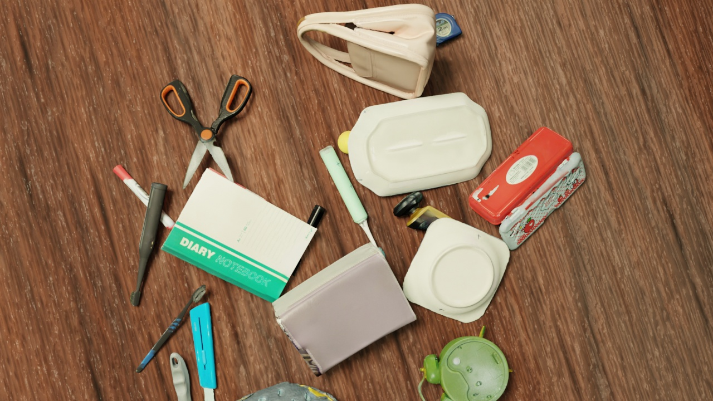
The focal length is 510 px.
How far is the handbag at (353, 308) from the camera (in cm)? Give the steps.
Edge pixels: (290, 340), (397, 279)
Real span across the line of sight: about 20.5 cm
Apparent span = sqrt((397 - 290)^2 + (340 - 279)^2) = 123 px
Distance from the camera = focal length * real span / apparent span = 510 * 20.5 / 123 = 85.0 cm
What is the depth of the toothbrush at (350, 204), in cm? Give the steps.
Edge pixels: (327, 145), (382, 253)
Real span across the line of sight: about 21.3 cm
Apparent span = sqrt((382 - 327)^2 + (253 - 145)^2) = 121 px
Distance from the camera = focal length * real span / apparent span = 510 * 21.3 / 121 = 89.8 cm
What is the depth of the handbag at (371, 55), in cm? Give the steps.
Edge pixels: (297, 37), (435, 37)
Real span across the line of sight: about 22.9 cm
Apparent span = 435 - 297 = 138 px
Distance from the camera = focal length * real span / apparent span = 510 * 22.9 / 138 = 84.6 cm
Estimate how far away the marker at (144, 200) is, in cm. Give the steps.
Edge pixels: (115, 166), (172, 227)
Real span across the line of sight: about 14.5 cm
Apparent span = sqrt((172 - 115)^2 + (227 - 166)^2) = 83 px
Distance from the camera = focal length * real span / apparent span = 510 * 14.5 / 83 = 89.1 cm
